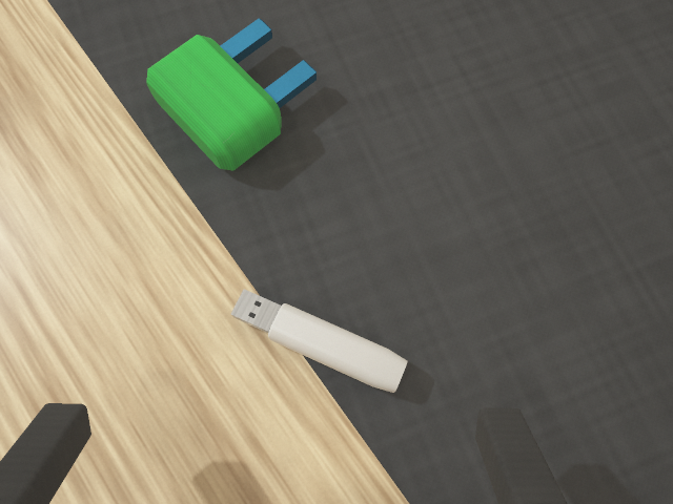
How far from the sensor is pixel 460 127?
0.18 m

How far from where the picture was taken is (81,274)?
167mm

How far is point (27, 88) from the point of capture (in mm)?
186

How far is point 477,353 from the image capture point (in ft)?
0.53

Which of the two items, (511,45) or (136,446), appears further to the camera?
(511,45)

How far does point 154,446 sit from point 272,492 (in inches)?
1.37

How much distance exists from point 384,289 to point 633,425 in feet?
0.26

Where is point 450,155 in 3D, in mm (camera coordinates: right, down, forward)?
(37, -31, 180)

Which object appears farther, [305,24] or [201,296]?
[305,24]

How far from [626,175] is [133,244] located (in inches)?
6.17

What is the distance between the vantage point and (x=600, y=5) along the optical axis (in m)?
0.20

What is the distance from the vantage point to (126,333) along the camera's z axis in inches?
6.35

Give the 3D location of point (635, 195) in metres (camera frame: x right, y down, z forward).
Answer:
(0.095, -0.018, 0.176)

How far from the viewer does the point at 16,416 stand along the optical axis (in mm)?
154

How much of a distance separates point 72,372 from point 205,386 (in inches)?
1.51

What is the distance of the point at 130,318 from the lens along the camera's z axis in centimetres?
16.3

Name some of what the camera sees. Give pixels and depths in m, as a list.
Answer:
- plug (322, 341): 0.151 m
